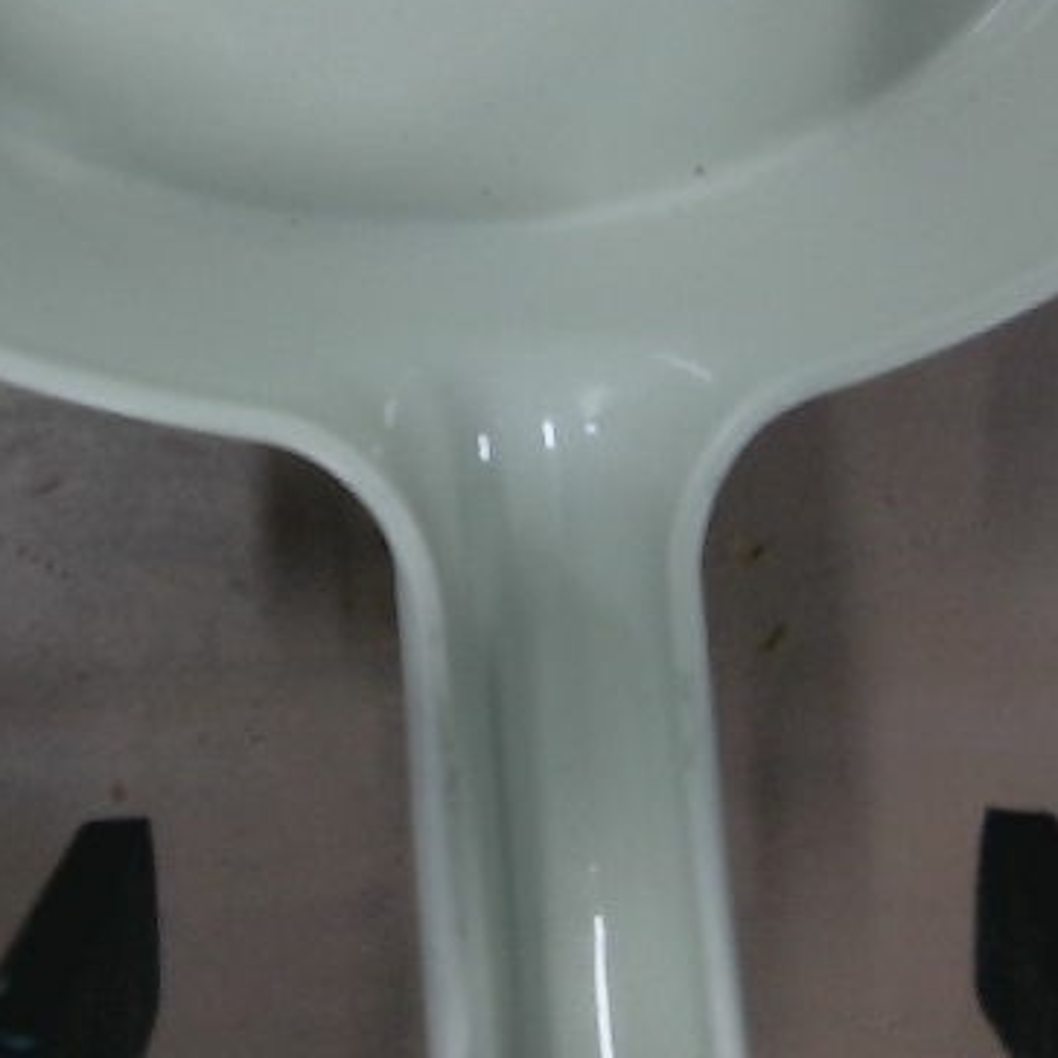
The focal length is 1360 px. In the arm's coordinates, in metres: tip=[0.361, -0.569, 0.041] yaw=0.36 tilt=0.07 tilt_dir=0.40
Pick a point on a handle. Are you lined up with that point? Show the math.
Handle: pixel (555, 642)
Spot straight below the gripper: (560, 846)
Offset right in the image ≈ -0.003 m
Offset up in the image ≈ 0.031 m
Image right, in the arm's axes = (cos(yaw), sin(yaw)) = (cos(0.36), sin(0.36)) = (0.936, 0.352)
Image up, in the arm's axes = (-sin(yaw), cos(yaw)) = (-0.352, 0.936)
Move = offset right × image right + offset up × image up = -0.003 × (0.936, 0.352) + 0.031 × (-0.352, 0.936) = (-0.014, 0.028) m
New position = tip + move = (0.361, -0.569) + (-0.014, 0.028) = (0.347, -0.541) m
Distance to move = √((-0.014)² + 0.028²) = 0.031 m
Lined up (within 0.02 m)? 0.031 ≥ 0.02, so no
